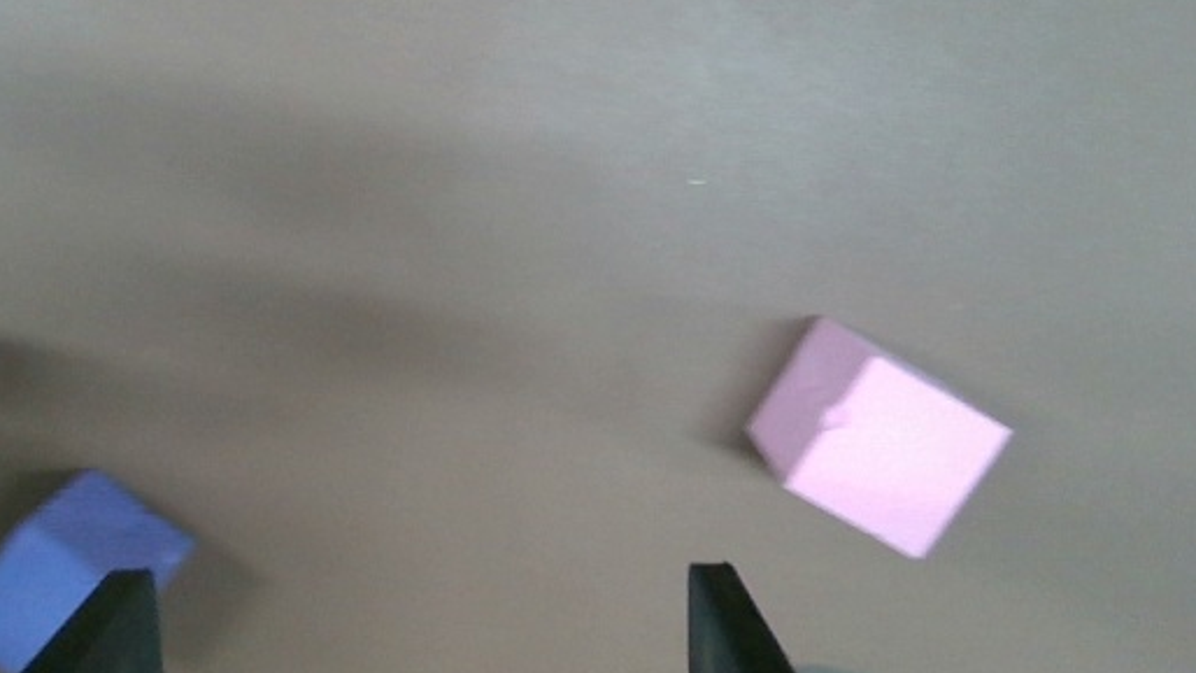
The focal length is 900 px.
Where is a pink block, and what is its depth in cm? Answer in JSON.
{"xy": [855, 429], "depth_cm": 33.2}
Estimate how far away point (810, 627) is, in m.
0.408
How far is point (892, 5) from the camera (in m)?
0.365
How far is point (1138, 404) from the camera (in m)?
0.385
